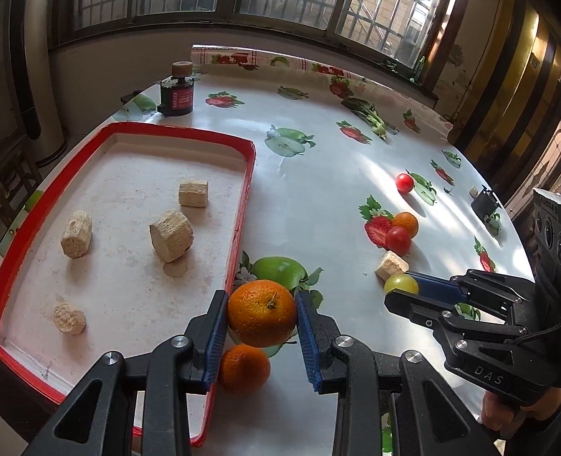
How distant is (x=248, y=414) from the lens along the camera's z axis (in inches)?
4.92

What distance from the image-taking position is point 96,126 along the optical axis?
1.337 metres

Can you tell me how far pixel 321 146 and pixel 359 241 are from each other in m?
0.187

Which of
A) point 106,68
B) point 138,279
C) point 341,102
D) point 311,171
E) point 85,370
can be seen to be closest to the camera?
point 85,370

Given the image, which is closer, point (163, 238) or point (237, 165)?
point (163, 238)

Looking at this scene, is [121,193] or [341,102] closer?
[121,193]

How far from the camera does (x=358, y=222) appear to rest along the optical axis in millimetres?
273

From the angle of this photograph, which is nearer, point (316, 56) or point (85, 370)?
point (85, 370)

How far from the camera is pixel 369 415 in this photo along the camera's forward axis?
1.76 inches

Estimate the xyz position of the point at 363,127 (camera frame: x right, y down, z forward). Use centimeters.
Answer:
(19.2, -23.0, 48.6)

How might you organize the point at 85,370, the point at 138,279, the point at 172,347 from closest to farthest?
the point at 172,347
the point at 85,370
the point at 138,279

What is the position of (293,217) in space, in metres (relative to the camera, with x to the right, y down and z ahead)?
(0.013, -0.011, 0.250)

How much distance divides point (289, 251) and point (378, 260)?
0.341ft

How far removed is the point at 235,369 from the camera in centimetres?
11.8

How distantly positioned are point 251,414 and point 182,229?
14.8 centimetres

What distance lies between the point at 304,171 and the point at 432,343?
26.4 cm

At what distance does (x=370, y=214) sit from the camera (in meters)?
0.290

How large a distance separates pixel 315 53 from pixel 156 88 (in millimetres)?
1110

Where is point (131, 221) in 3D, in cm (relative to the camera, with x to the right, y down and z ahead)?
(-13.9, -0.7, 19.1)

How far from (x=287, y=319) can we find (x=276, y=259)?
0.109m

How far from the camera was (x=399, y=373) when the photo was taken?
0.064 metres

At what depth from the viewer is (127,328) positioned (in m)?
0.135

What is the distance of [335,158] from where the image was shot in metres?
0.353
